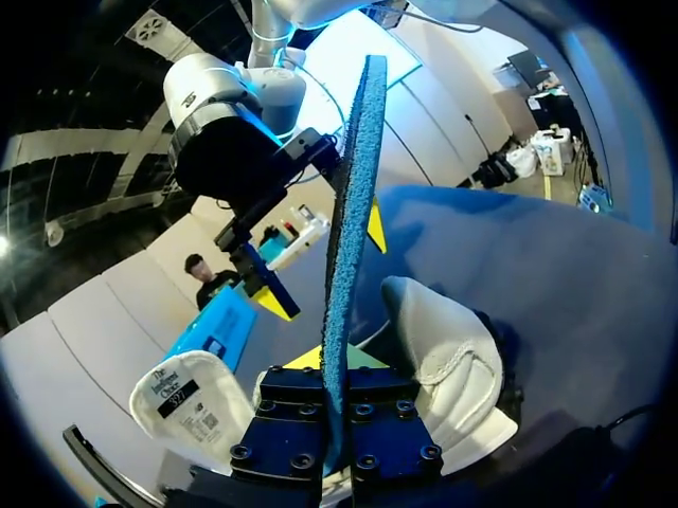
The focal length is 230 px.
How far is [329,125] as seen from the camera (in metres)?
1.504

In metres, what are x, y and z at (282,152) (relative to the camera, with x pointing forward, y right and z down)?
(0.155, -0.042, -0.082)

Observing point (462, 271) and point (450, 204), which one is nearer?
point (462, 271)

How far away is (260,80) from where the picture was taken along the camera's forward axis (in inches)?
8.78

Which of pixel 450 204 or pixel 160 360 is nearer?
pixel 450 204

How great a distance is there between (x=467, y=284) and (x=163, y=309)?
254.9 centimetres

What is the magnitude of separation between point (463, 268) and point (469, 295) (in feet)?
0.158

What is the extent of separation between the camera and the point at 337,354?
0.067 metres

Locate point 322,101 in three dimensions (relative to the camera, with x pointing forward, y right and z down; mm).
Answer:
(1397, -112, -1206)

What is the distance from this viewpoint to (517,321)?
0.448 feet

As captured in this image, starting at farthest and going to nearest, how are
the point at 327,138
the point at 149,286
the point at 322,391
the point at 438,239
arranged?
the point at 149,286 → the point at 438,239 → the point at 327,138 → the point at 322,391

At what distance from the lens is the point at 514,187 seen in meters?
1.429

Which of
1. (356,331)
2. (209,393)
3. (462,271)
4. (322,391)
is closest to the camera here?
(322,391)

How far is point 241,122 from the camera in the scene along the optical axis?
0.112m

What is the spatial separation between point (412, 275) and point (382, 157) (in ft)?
6.320

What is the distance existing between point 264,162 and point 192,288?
2683 mm

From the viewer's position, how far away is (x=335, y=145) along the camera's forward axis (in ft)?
0.522

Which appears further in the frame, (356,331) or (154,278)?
(154,278)

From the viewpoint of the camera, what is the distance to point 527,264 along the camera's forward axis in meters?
0.165

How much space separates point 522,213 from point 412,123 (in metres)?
2.044

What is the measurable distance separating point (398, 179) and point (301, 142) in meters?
2.067

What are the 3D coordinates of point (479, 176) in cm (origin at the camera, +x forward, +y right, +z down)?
(182.1, 143.4, -83.9)

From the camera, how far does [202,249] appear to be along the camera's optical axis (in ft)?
8.007
